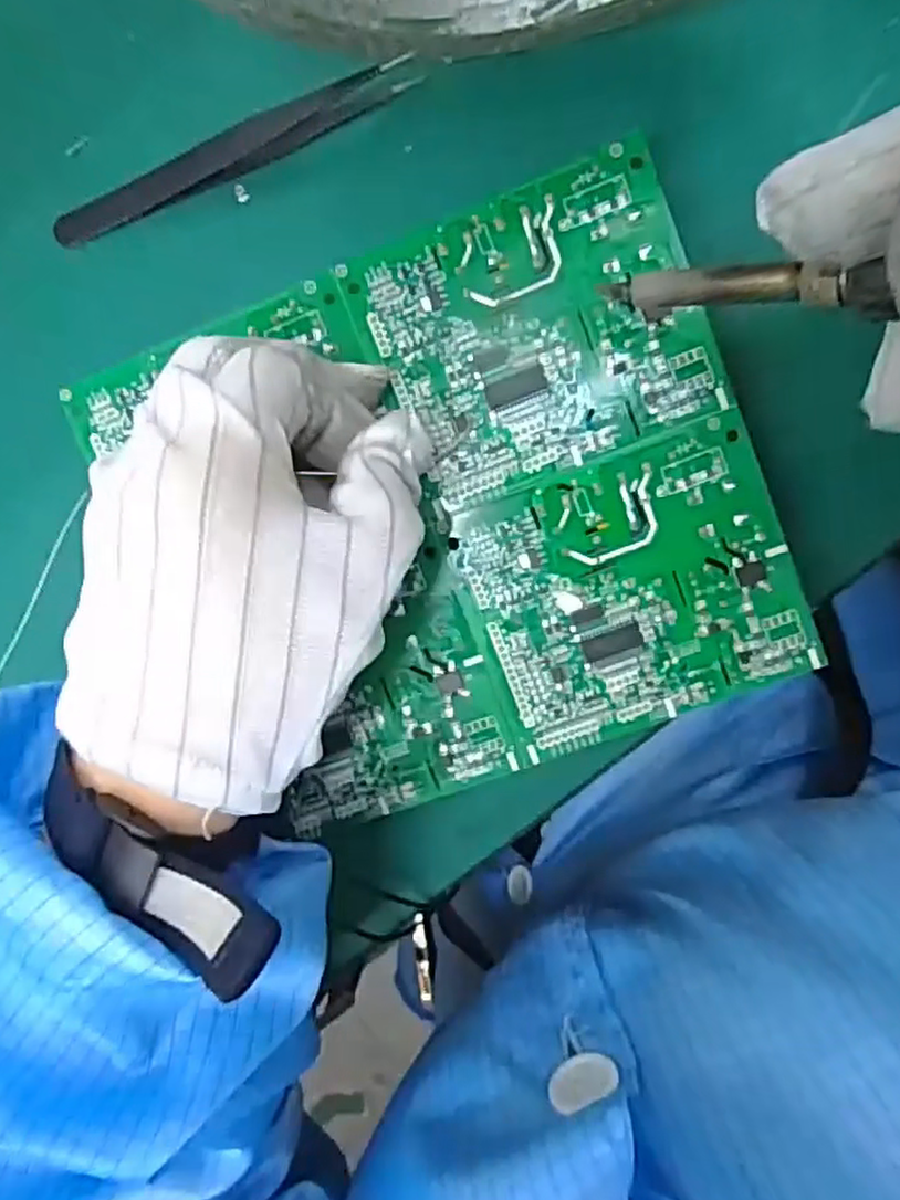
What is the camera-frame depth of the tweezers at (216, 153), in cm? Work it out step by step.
Edges: (57, 242), (416, 63)
Real size across the view ~ 13.2 cm
Apparent size = sqrt((416 - 57)**2 + (242 - 63)**2) = 401 px
Focal length ~ 780 px
Depth = focal length * real size / apparent size = 780 * 13.2 / 401 = 25.7 cm
